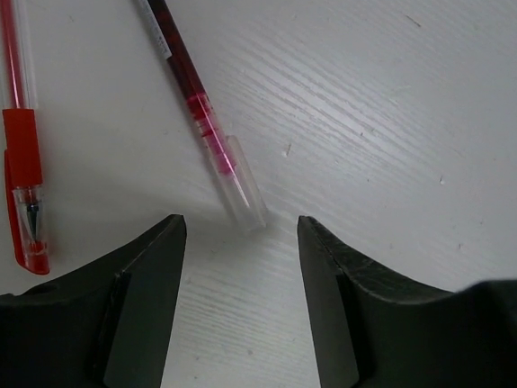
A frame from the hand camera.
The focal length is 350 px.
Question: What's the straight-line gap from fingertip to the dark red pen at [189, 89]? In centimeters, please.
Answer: 5.9

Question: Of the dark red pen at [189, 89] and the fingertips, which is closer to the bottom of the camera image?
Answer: the fingertips

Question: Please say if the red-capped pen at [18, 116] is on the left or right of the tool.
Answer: left

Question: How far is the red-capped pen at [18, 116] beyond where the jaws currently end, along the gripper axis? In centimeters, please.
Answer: 2.1

